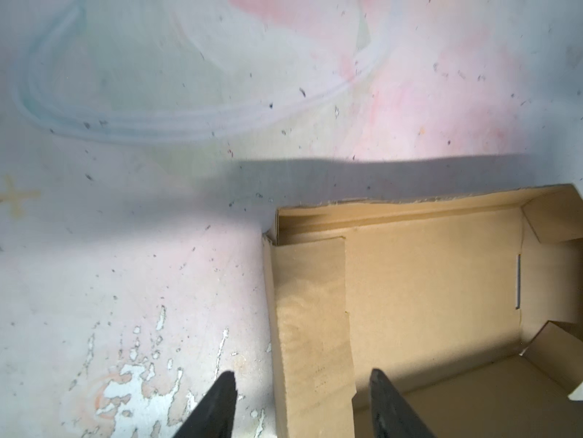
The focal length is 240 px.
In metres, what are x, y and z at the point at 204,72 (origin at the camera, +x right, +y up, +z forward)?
(-0.058, 0.092, 0.175)

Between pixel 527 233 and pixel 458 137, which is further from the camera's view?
pixel 527 233

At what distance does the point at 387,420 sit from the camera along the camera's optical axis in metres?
0.067

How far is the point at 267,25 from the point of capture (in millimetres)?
185

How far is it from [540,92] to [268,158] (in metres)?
0.306

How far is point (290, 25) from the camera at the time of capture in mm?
189

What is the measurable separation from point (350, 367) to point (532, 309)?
0.818 feet

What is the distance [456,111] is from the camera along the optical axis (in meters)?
0.231

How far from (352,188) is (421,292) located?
0.114 meters

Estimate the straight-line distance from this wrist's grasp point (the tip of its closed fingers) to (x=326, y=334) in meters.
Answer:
0.059

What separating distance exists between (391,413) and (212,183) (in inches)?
6.23

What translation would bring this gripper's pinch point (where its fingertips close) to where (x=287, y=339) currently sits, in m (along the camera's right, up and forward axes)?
(-0.006, -0.008, 0.044)

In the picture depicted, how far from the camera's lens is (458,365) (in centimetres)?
23.6

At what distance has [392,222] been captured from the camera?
212 millimetres

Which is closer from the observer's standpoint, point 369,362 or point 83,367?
point 83,367

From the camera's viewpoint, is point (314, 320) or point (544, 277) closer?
point (314, 320)

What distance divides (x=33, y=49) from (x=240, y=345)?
21.4 cm

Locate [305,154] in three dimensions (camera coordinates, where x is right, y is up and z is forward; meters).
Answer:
(0.011, 0.046, 0.194)

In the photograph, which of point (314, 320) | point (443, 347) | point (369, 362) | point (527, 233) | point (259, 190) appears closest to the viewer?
point (314, 320)

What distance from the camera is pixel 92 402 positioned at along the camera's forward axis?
6.38 inches

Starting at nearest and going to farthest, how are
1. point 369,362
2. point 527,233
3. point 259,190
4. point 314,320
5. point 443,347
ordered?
1. point 314,320
2. point 259,190
3. point 369,362
4. point 443,347
5. point 527,233

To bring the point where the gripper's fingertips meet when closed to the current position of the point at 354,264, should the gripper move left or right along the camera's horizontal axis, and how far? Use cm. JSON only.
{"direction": "right", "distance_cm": 4.9}

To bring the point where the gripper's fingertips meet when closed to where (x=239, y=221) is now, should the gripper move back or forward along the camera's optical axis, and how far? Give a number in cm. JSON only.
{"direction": "forward", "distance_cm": 9.0}

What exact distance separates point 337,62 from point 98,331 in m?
0.249

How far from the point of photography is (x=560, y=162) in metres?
0.273

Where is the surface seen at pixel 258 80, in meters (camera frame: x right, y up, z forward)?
(-0.023, 0.093, 0.184)

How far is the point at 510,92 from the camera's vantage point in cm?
24.9
